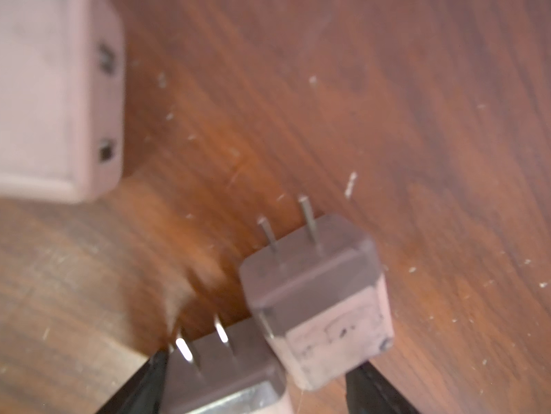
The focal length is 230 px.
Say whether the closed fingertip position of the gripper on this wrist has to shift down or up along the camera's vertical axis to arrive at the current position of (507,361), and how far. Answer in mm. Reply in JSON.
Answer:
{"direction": "down", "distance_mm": 40}

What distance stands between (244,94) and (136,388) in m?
0.092

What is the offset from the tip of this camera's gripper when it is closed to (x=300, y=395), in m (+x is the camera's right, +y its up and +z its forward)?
(0.021, -0.033, 0.021)

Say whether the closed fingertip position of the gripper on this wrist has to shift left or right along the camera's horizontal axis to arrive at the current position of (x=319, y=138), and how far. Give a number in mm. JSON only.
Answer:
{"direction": "right", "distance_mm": 24}

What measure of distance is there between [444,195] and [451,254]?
30 mm

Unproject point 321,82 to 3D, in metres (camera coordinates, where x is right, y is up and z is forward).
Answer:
(0.015, 0.038, 0.080)

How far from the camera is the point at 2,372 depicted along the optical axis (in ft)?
0.233

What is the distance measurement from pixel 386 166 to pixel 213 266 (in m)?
0.076

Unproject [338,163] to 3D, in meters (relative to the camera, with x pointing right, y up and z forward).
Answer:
(0.023, 0.015, 0.089)

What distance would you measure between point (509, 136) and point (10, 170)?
169mm

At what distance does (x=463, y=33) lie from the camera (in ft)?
0.301

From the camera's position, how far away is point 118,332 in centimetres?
8.0

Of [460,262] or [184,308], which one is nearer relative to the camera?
[184,308]

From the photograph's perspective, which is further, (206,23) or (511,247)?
(511,247)

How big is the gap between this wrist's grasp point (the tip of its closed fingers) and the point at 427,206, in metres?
0.094

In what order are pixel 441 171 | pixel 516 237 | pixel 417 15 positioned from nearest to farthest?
pixel 417 15
pixel 441 171
pixel 516 237

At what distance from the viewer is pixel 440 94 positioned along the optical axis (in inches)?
3.76

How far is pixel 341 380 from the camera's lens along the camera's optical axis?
0.119 meters

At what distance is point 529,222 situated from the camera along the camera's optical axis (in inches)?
5.11

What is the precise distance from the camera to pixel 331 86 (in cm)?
8.2

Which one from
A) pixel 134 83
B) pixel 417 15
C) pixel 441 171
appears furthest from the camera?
pixel 441 171

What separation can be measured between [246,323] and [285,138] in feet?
0.219

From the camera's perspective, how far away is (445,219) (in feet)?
0.370

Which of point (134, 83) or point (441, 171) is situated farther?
point (441, 171)

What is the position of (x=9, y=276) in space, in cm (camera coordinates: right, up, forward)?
(-8.5, -2.0, 6.5)

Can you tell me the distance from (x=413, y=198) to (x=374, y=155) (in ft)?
0.091

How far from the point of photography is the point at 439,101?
0.315ft
